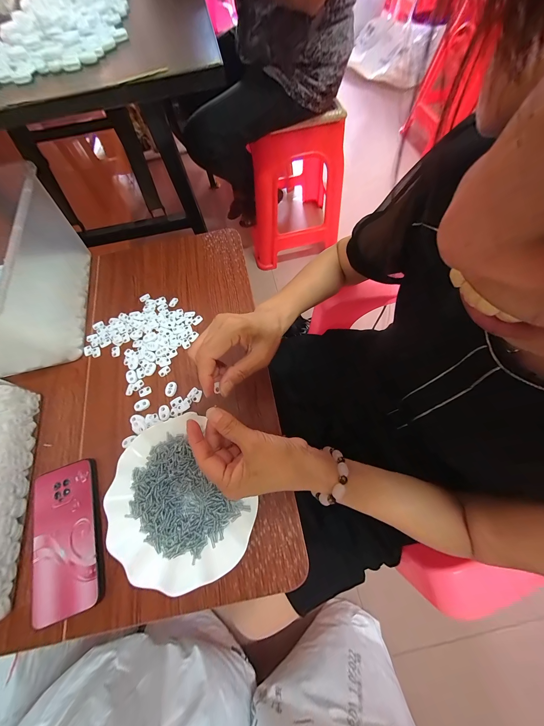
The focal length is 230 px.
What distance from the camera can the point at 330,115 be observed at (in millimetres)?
678

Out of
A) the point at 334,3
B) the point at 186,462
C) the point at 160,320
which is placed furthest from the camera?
the point at 334,3

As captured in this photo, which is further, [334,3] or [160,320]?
[334,3]

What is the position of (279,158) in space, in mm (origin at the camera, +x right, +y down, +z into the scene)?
(23, -649, 735)

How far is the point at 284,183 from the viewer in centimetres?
111.5

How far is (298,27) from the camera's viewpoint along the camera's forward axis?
50.4cm

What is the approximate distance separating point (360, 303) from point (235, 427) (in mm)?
353

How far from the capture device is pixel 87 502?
0.302 m

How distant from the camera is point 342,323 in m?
0.493

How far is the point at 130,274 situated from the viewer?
439mm

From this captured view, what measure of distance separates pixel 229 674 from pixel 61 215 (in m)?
0.921

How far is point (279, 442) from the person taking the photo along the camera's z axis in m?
0.223

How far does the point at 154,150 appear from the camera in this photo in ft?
4.569

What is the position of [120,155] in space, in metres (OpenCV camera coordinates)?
(-0.896, -1.229, 1.371)

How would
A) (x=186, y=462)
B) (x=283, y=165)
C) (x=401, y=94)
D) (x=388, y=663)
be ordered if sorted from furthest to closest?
(x=401, y=94) → (x=283, y=165) → (x=388, y=663) → (x=186, y=462)

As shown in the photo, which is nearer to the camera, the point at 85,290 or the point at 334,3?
the point at 85,290

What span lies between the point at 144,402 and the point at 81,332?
0.596 ft

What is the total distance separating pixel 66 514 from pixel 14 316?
0.297 meters

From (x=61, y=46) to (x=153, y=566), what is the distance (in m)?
0.653

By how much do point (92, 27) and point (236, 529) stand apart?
2.217 ft

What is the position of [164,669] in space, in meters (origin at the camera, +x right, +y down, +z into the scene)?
(-0.199, 0.567, 0.428)

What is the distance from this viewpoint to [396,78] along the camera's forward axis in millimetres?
1578
